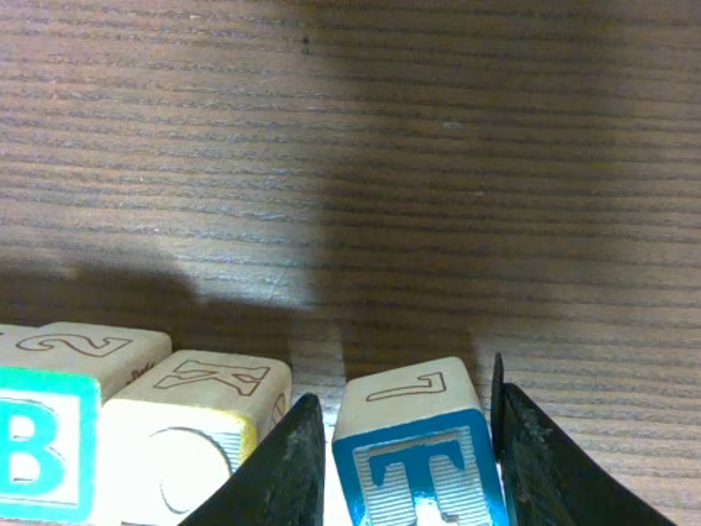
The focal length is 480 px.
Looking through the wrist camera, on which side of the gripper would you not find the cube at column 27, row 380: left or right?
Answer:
Right
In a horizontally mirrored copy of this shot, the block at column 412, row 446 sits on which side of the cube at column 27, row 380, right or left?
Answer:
Left
